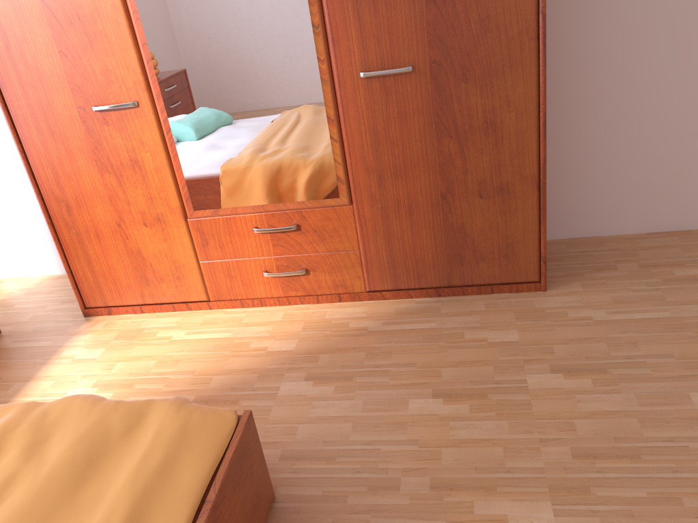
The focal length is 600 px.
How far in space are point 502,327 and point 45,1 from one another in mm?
1987

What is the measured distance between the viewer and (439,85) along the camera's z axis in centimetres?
207

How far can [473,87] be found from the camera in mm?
2053

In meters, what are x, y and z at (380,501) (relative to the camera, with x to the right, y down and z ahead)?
(0.08, 0.62, 1.57)

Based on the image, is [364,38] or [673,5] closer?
[364,38]

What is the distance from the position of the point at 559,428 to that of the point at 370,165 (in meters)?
1.11

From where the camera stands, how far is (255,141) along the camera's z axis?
2243 millimetres

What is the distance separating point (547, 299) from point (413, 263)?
529 mm

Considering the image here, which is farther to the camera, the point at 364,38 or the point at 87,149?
the point at 87,149

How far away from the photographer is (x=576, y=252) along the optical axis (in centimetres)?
261

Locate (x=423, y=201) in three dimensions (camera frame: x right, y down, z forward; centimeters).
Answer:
(28, -23, 226)

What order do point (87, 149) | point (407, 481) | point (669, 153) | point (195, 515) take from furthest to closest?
point (669, 153) > point (87, 149) > point (407, 481) > point (195, 515)

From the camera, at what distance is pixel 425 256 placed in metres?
2.37

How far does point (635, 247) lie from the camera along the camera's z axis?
101 inches

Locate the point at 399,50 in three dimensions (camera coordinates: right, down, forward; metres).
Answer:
(0.17, -0.71, 2.03)

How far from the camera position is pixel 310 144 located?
222 centimetres

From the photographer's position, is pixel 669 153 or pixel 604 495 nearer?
pixel 604 495

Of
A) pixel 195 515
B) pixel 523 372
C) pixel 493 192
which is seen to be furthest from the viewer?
pixel 493 192

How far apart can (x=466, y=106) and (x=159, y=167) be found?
1.18 m

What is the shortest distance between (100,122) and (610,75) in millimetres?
1999

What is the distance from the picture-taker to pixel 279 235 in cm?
242

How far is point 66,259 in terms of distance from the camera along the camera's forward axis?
8.59 feet

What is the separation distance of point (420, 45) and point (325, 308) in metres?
1.09
